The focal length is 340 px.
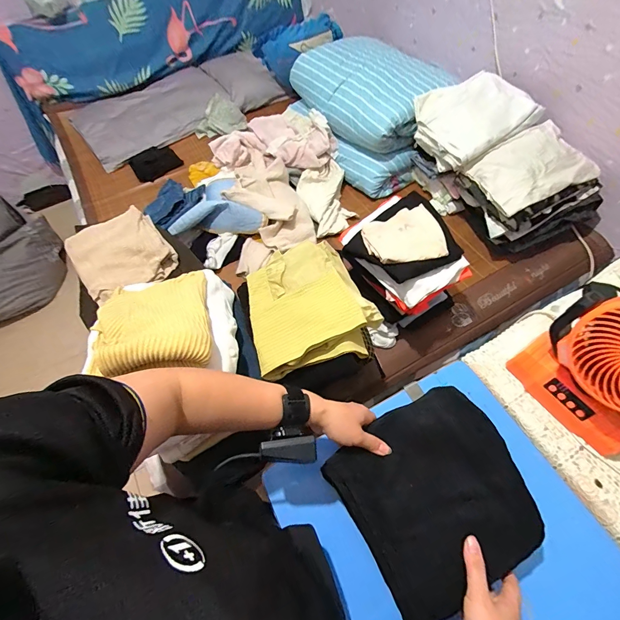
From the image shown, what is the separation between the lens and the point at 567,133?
106.3 centimetres

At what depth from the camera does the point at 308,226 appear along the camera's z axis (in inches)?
48.36

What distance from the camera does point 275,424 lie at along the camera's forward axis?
16.17 inches

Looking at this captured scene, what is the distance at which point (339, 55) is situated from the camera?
4.283ft

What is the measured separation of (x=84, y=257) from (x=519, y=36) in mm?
1456

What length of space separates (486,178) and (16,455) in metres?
1.168

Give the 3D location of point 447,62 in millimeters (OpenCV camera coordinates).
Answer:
(547, -988, 1337)

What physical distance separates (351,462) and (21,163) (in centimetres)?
228.3

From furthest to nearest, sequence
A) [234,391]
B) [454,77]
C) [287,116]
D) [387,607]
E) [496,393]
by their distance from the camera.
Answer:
[287,116]
[454,77]
[496,393]
[387,607]
[234,391]

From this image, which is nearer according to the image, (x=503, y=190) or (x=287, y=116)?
(x=503, y=190)

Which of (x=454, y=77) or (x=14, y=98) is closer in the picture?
(x=454, y=77)

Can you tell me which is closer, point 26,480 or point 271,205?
point 26,480

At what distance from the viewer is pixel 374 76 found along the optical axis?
48.97 inches

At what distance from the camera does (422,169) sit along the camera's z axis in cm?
121.3

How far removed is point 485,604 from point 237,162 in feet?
4.835

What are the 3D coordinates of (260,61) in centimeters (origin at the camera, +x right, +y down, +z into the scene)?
(-24.7, -123.8, 166.9)

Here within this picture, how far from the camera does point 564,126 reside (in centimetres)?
105.8

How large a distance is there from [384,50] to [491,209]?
0.769 meters

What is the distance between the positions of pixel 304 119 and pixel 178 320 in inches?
48.52

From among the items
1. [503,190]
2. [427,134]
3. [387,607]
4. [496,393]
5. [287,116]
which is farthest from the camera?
[287,116]

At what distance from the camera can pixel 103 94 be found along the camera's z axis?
165.3 cm

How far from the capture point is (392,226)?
0.880 meters

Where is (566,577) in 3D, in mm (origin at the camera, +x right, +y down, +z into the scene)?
(351, 366, 459)
